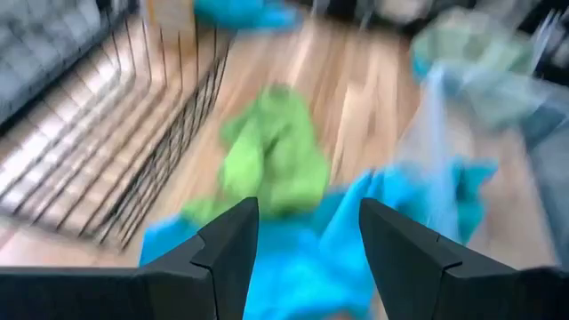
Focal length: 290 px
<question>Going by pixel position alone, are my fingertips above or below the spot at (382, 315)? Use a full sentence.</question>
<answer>The fingertips appear above the spot at (382, 315) in the photo.</answer>
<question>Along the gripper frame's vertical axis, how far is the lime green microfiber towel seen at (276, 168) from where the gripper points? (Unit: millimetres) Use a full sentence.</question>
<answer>The up/down offset of the lime green microfiber towel seen at (276, 168) from the tool axis, in the gripper's own frame, is 68 mm down.</answer>
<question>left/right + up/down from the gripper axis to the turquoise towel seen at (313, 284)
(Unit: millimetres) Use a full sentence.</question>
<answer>The sideways and vertical offset from the gripper's axis to the turquoise towel seen at (313, 284) is 16 mm right and 154 mm down.</answer>
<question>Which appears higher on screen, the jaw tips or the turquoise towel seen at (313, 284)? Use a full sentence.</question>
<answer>In the photo, the jaw tips appear higher than the turquoise towel seen at (313, 284).</answer>
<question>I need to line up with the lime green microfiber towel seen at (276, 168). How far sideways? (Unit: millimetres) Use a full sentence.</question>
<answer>To be in line with the lime green microfiber towel seen at (276, 168), the fingertips should slide 23 mm left.</answer>
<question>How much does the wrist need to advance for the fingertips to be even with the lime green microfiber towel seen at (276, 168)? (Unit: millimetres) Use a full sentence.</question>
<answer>The remaining forward travel before the fingers are even with the lime green microfiber towel seen at (276, 168) is 223 mm.</answer>
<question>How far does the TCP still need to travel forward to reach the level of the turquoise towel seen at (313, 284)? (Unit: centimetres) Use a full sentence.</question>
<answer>Counting only the direction the gripper points, the turquoise towel seen at (313, 284) is ahead of the jaw tips by 12.9 cm.</answer>
